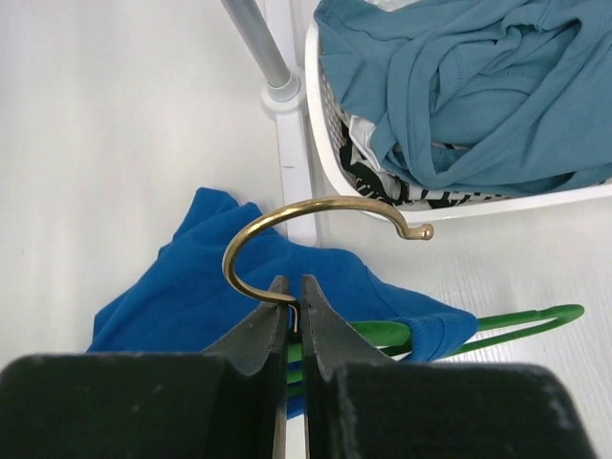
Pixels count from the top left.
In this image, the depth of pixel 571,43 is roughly 27.9 cm.
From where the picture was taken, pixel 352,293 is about 35.5 cm away.
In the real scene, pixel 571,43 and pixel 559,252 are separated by 17.5 cm, point to point.
